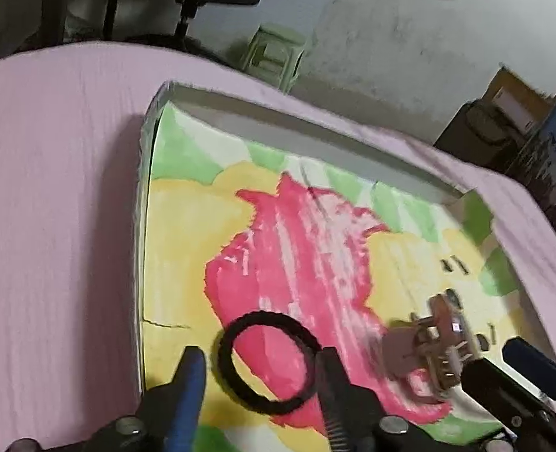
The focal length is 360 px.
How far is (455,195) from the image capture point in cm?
38.0

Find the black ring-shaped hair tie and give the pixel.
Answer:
(266, 364)

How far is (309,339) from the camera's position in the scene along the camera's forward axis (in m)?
0.174

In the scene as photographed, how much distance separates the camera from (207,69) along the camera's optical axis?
0.368 meters

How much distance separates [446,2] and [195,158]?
235.1 centimetres

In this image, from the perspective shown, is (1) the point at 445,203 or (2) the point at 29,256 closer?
(2) the point at 29,256

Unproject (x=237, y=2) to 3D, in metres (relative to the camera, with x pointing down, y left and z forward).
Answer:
(-0.856, 0.141, 1.183)

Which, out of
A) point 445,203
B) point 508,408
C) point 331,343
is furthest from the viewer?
point 445,203

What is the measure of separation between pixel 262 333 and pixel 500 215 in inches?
17.73

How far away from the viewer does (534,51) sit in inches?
81.64

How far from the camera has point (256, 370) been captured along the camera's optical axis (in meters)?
0.150

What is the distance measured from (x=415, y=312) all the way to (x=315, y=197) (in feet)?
0.364

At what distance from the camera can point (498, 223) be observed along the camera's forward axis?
439 millimetres

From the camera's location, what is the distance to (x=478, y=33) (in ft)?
6.415

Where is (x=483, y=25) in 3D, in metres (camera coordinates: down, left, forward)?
(-1.407, -1.403, 1.913)

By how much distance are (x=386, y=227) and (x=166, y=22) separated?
1.796 metres

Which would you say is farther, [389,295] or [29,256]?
[389,295]

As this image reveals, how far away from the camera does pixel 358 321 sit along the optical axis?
0.205m
